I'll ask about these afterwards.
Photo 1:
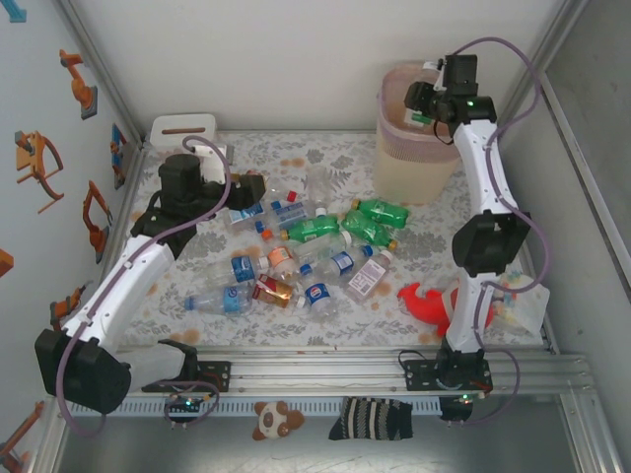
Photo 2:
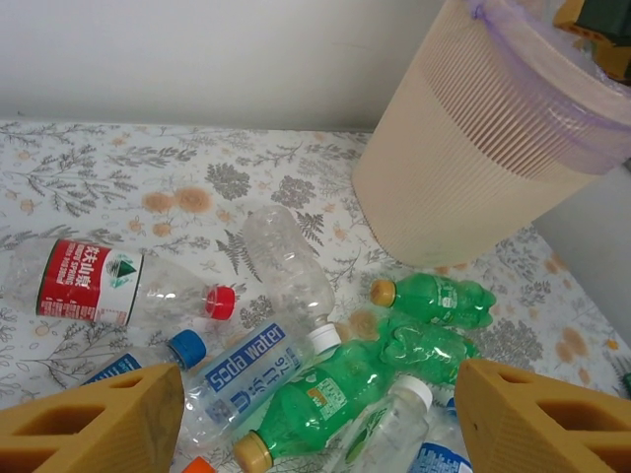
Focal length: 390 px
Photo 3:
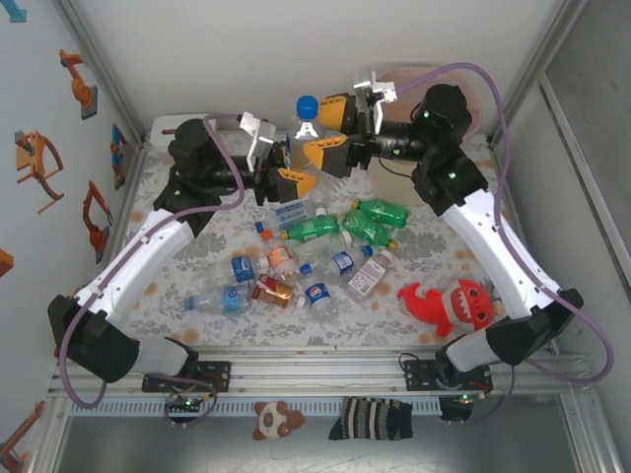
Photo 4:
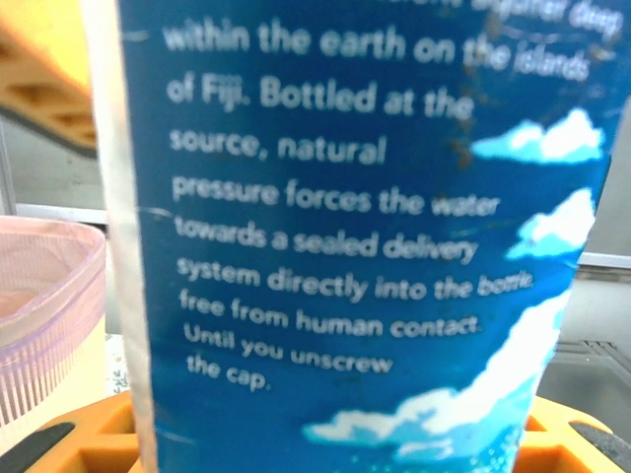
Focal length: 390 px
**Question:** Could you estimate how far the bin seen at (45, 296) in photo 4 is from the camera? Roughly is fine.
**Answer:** 33 cm

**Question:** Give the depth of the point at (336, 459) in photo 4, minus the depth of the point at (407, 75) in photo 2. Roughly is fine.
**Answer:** -40 cm

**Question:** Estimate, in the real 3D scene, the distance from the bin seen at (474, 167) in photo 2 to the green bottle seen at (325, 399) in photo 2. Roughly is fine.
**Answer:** 26 cm

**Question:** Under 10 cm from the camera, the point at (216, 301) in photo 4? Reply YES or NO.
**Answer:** YES

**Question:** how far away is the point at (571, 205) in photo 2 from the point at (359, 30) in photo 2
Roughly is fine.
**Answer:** 57 cm

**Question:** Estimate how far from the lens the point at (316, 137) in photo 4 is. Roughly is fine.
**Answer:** 4 cm

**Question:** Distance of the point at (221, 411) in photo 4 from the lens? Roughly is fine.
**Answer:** 5 cm

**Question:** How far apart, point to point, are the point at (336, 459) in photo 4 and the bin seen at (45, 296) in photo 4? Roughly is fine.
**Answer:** 36 cm

